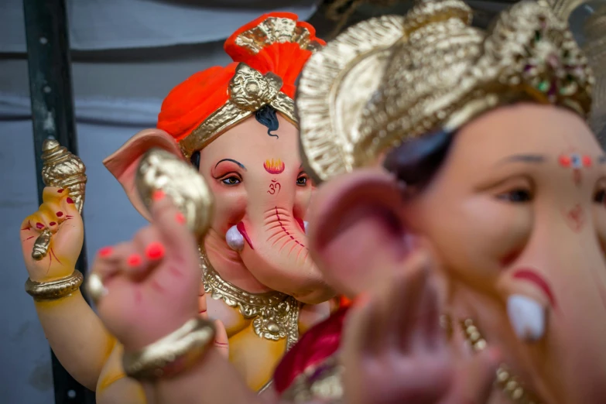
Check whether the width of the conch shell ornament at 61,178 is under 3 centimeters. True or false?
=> False.
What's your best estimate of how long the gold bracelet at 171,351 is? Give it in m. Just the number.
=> 0.066
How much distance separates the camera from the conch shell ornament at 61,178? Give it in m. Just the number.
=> 1.005
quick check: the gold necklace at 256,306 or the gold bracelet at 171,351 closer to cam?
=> gold bracelet
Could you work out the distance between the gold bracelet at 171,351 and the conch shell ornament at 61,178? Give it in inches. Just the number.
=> 17.0
